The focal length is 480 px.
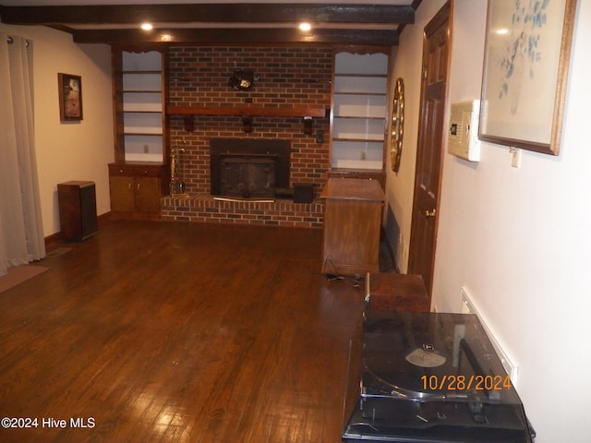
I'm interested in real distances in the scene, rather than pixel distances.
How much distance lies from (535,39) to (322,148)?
17.0 feet

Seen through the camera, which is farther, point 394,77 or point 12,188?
point 394,77

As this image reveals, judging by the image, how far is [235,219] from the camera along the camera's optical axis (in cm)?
639

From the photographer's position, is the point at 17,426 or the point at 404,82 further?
the point at 404,82

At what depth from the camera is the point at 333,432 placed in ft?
7.05

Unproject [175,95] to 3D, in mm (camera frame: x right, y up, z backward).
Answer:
(-1656, 1745, -6586)

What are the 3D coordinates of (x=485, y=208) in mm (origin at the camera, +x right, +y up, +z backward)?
(734, 52, -1839)

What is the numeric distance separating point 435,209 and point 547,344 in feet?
5.30

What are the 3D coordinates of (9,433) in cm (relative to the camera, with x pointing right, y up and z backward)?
(-125, -92, -208)

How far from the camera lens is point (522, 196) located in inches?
56.6

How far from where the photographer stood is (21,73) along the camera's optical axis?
14.0 ft

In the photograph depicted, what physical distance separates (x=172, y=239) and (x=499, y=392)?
15.4 feet

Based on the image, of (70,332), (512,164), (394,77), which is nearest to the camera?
(512,164)

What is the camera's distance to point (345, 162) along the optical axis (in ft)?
21.2

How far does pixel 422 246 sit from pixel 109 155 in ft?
15.8

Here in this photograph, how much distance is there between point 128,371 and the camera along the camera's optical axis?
260 cm

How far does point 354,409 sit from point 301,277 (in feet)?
10.1

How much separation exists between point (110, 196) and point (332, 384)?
4.98 metres

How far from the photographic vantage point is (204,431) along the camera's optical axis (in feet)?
6.96

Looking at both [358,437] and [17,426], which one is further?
[17,426]

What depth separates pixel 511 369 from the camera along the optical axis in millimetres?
1434

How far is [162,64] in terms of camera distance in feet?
20.9

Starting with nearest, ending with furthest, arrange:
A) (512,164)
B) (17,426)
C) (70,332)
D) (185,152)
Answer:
(512,164) → (17,426) → (70,332) → (185,152)
